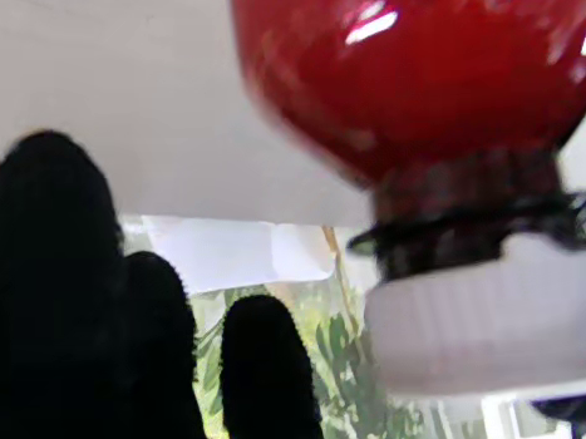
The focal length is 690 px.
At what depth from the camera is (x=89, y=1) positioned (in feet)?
0.78

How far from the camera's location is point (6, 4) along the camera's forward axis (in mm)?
226

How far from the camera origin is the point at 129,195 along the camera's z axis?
505mm

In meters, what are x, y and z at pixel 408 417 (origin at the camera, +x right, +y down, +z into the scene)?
(0.137, 0.249, 0.910)

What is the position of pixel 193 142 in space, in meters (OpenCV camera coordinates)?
(-0.060, -0.047, 0.416)

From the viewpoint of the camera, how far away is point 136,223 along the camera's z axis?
57.5cm

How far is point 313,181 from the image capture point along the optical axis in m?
0.58

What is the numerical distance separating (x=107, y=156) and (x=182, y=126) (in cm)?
5.5

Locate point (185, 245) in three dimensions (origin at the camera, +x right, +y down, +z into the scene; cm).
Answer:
(-9.8, 2.3, 62.4)

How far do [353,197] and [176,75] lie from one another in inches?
14.90

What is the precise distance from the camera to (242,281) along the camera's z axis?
2.252 ft

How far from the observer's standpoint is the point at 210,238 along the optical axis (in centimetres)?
65.4

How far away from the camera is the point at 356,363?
0.84m

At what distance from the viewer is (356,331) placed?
0.87 meters
